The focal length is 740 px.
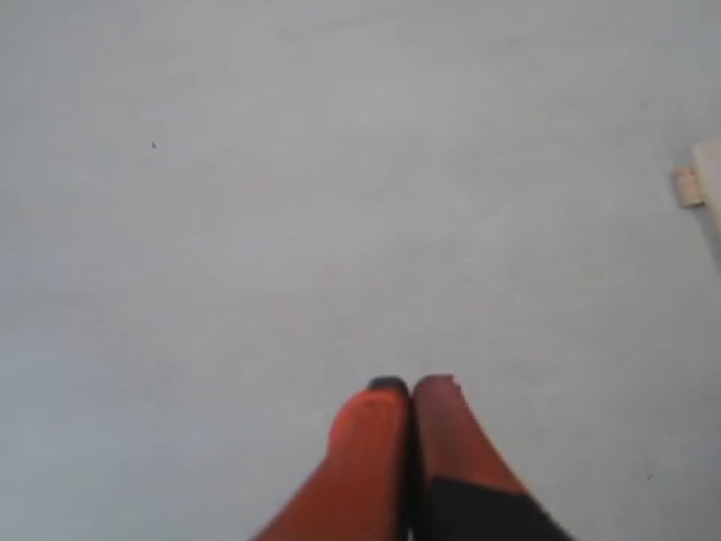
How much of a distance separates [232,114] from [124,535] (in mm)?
180

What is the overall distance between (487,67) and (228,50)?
0.12 metres

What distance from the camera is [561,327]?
320 mm

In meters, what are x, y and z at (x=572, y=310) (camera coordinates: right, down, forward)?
(0.093, 0.018, 0.323)

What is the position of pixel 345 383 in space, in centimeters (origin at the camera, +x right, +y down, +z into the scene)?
(-0.6, 4.6, 31.1)

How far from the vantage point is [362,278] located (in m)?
0.32

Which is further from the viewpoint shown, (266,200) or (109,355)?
(266,200)

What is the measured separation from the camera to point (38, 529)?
29.3 centimetres

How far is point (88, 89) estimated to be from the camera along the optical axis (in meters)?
0.34

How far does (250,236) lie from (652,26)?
226 millimetres

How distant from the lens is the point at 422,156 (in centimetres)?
34.0

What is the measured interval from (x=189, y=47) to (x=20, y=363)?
157mm

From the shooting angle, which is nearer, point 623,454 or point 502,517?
point 502,517

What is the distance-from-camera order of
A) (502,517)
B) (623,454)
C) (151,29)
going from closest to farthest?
1. (502,517)
2. (623,454)
3. (151,29)

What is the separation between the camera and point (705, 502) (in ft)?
0.99

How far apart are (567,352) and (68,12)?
276 millimetres

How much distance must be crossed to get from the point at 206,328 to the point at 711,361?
0.709 feet

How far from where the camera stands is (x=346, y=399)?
0.31 metres

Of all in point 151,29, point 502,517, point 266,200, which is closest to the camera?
point 502,517

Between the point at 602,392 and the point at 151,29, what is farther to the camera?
the point at 151,29

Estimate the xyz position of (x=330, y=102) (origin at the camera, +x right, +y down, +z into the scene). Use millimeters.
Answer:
(-14, -79, 346)

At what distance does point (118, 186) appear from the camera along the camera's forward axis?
1.088ft

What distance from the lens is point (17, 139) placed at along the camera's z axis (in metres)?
0.34
